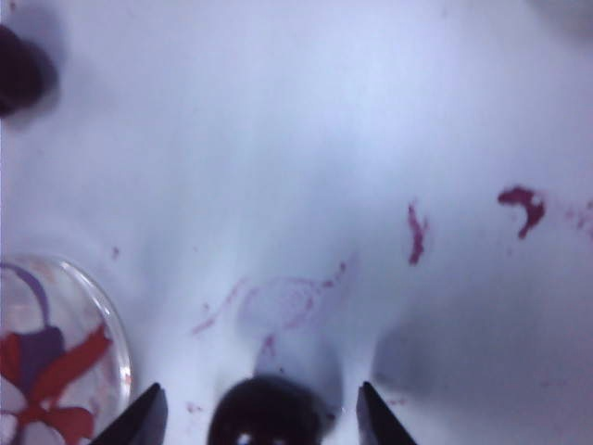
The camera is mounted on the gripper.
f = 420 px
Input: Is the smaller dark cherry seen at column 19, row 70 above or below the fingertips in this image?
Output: In the image, the smaller dark cherry seen at column 19, row 70 is above the fingertips.
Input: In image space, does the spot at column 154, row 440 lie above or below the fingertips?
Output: The spot at column 154, row 440 appears below the fingertips in the image.
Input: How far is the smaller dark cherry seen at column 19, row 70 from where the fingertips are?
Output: My estimate: 115 mm.
